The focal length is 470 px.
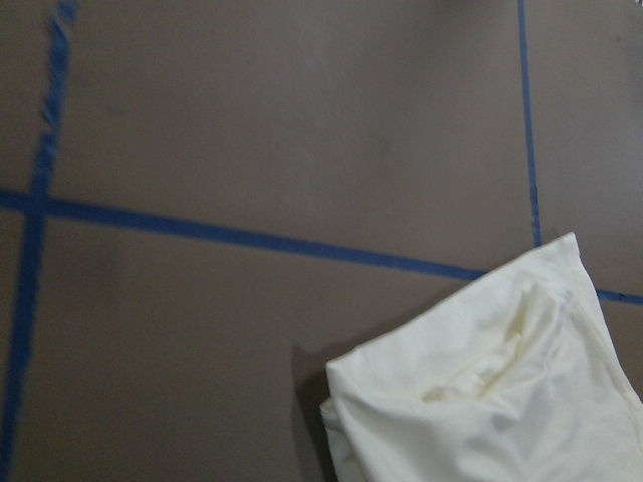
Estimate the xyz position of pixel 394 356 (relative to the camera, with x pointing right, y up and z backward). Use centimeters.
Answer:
(5.2, -8.1, -33.4)

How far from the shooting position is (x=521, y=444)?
0.376 m

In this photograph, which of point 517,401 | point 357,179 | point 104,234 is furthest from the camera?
point 517,401

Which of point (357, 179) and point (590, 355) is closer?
point (357, 179)

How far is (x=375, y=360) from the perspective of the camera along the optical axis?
325mm

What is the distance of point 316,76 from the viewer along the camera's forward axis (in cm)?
34.5

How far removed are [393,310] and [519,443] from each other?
0.157 m

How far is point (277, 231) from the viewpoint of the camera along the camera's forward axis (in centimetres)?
30.9

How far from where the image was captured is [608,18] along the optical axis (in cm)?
58.2

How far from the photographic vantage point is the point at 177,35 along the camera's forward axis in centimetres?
29.7

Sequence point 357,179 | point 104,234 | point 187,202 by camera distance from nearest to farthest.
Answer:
1. point 104,234
2. point 187,202
3. point 357,179

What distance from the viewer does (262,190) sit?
1.014ft

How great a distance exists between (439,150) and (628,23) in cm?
42.2

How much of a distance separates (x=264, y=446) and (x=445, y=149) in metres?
0.275

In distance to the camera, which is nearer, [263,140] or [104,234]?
[104,234]

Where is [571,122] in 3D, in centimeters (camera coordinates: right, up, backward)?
(26.9, 13.1, -50.3)

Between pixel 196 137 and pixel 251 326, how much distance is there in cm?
12.4

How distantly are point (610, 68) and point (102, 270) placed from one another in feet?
1.990

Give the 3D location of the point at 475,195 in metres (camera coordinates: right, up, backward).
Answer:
(0.135, 0.042, -0.410)

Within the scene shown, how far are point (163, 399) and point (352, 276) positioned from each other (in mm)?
146

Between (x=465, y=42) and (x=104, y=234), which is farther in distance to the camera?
(x=465, y=42)

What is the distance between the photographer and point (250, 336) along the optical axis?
11.37 inches

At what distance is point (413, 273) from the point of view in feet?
1.177
